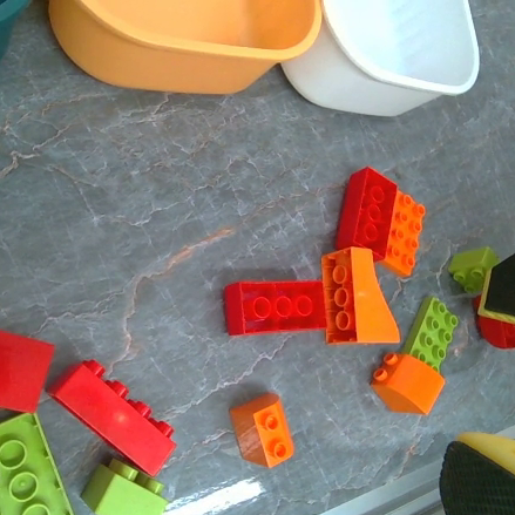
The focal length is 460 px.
[request] Left or right: which way must the jaws travel to line up with the small orange brick near (261, 429)?
[reply] To bring the tool in line with the small orange brick near (261, 429), nudge it right.
[request] Report the distance the small orange brick near (261, 429) lies ahead of the fingertips along the gripper's heading.
[reply] Ignoring sideways offset, the small orange brick near (261, 429) is ahead of the fingertips along the gripper's pointing direction by 127 mm.
